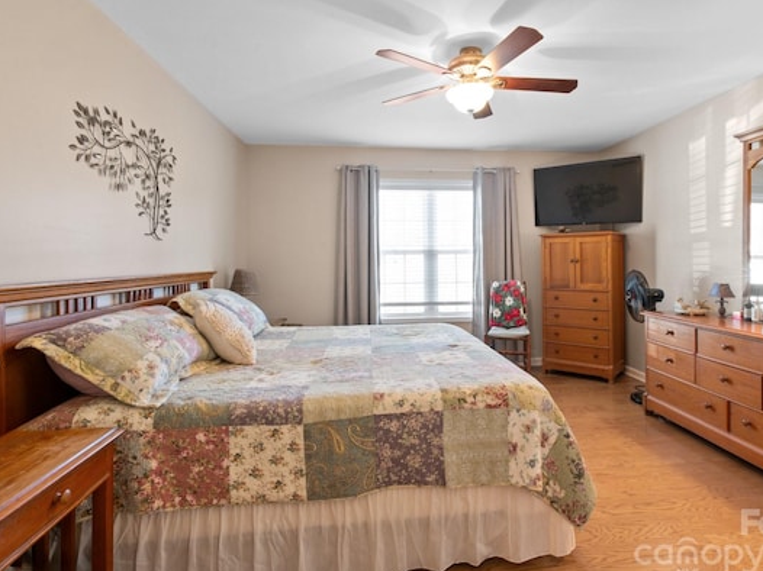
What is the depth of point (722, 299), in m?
3.00
